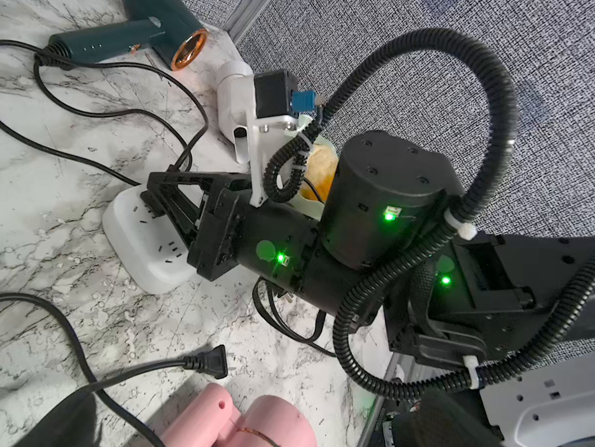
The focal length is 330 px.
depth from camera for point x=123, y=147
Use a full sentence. The depth of point x=123, y=147 is 33.9 cm.
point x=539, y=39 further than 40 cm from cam Yes.
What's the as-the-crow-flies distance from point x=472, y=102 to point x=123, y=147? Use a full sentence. The segment joining point x=472, y=102 and point x=123, y=147 has a length of 58.1 cm.
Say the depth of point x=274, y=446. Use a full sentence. From the lens, point x=274, y=446 is about 24.7 cm away.
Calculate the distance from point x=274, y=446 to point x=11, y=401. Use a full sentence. The Euclidean distance from point x=274, y=446 to point x=11, y=401 measures 17.9 cm.
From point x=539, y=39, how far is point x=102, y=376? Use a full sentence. distance from point x=539, y=39 to point x=102, y=376 is roughly 73.0 cm
